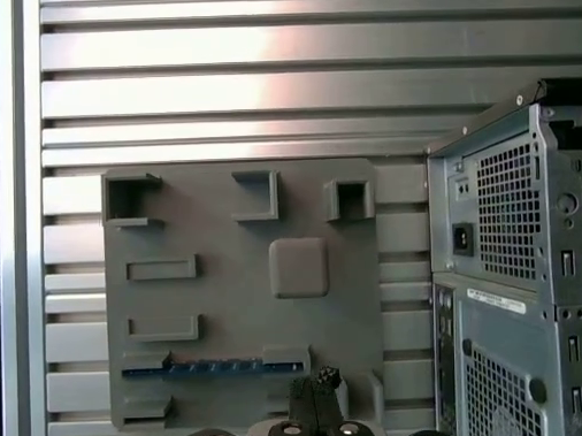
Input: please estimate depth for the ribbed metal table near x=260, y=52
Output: 37.5 centimeters.
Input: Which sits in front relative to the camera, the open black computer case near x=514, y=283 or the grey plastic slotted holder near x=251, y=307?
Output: The open black computer case.
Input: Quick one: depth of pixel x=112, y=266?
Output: 35.9 centimeters.
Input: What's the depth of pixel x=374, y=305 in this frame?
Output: 36.5 centimeters.
